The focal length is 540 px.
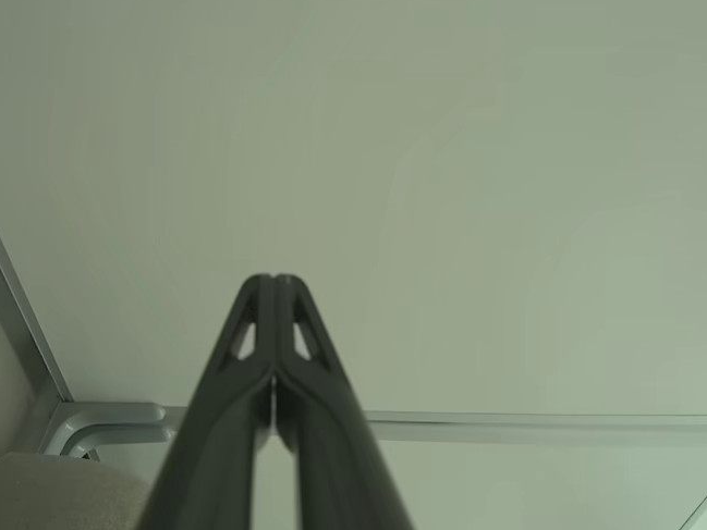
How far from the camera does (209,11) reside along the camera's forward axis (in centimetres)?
49.3

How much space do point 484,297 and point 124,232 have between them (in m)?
0.464

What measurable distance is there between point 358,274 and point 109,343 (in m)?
0.385

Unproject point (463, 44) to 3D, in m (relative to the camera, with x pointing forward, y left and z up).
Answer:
(0.525, -0.103, 0.210)

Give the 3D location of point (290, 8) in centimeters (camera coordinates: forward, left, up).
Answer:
(49.8, 5.9, 24.5)

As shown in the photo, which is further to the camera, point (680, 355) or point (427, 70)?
point (680, 355)

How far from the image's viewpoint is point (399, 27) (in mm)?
515

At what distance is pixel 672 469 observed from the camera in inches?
35.23

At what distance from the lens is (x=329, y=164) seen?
0.598m

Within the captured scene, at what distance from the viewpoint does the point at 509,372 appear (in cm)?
79.6

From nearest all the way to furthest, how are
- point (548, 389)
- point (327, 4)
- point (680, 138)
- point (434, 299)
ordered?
point (327, 4) < point (680, 138) < point (434, 299) < point (548, 389)

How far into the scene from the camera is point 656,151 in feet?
1.953

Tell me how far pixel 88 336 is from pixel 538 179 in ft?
2.066

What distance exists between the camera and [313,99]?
553 mm

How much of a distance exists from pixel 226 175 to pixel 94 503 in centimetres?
40.8

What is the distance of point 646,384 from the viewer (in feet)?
2.660

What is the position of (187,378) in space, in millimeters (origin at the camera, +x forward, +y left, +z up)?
(797, 254, -176)

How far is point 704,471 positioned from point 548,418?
0.268 meters

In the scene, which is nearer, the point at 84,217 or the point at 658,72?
the point at 658,72

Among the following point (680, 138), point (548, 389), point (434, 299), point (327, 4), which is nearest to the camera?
point (327, 4)

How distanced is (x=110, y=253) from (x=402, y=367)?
17.32 inches

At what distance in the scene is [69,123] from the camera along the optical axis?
1.785 feet

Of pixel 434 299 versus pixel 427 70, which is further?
pixel 434 299
